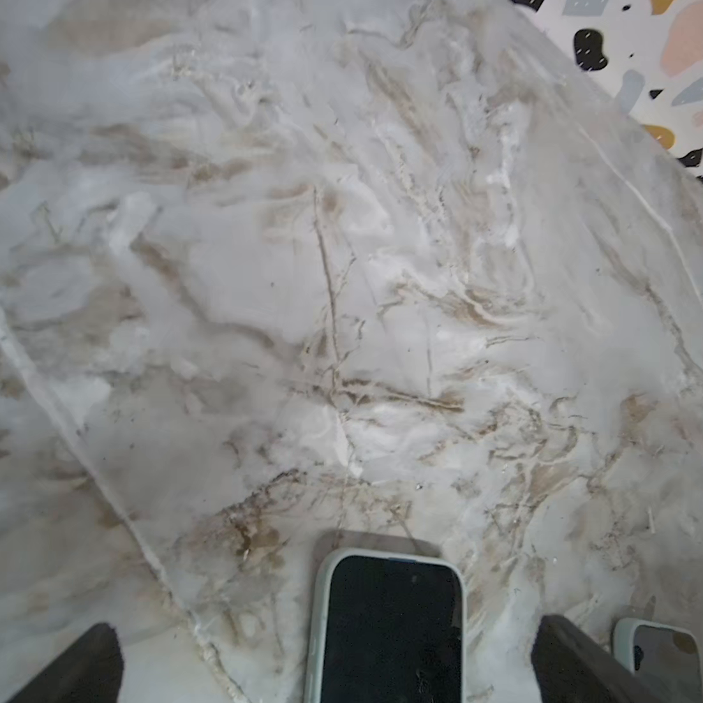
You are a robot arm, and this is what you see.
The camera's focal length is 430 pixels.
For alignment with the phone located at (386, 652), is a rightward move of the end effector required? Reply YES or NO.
YES

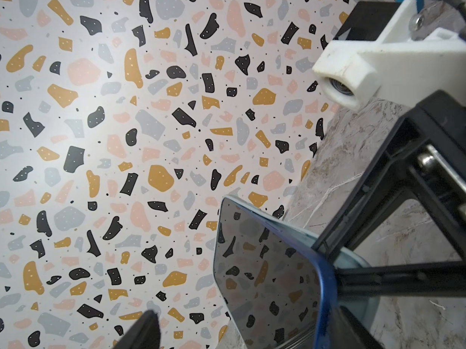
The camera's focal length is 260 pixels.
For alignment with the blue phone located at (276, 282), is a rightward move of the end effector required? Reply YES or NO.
YES

